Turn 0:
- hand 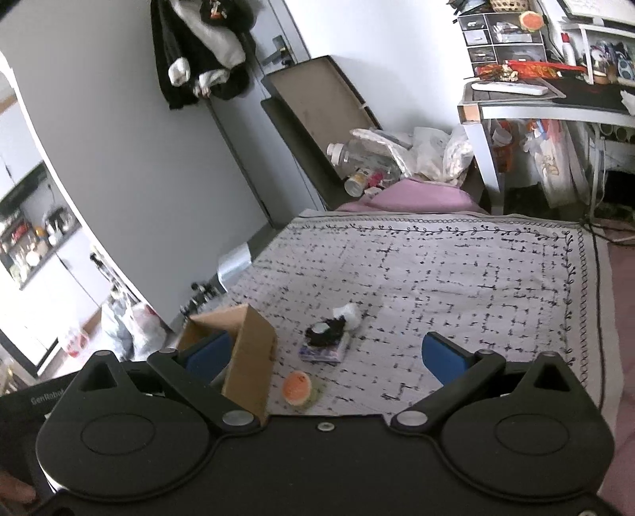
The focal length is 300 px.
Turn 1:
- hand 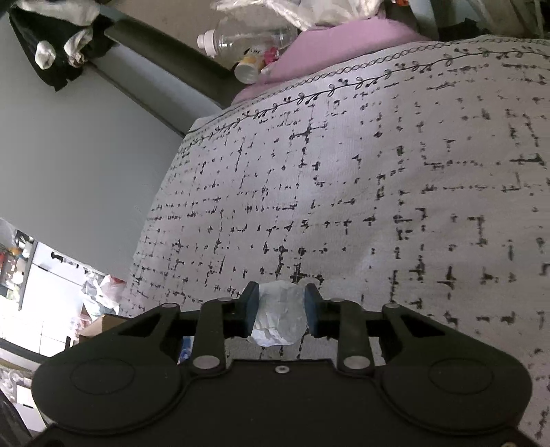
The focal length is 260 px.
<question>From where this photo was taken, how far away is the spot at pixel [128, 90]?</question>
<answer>107.5 cm</answer>
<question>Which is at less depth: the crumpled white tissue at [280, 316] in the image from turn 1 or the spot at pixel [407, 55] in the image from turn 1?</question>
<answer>The crumpled white tissue at [280, 316] in the image from turn 1</answer>
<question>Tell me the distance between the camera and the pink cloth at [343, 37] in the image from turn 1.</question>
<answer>30.0 cm</answer>
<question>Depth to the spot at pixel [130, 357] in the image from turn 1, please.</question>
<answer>5.2 cm</answer>
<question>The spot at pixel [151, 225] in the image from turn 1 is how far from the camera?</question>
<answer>40.2 cm</answer>
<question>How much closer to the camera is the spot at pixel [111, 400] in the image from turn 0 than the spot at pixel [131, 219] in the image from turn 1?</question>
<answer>113.6 cm</answer>
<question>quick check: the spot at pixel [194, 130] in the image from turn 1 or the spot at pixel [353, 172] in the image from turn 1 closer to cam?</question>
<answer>The spot at pixel [353, 172] in the image from turn 1</answer>
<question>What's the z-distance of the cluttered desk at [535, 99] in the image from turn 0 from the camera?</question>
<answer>34.8 cm</answer>
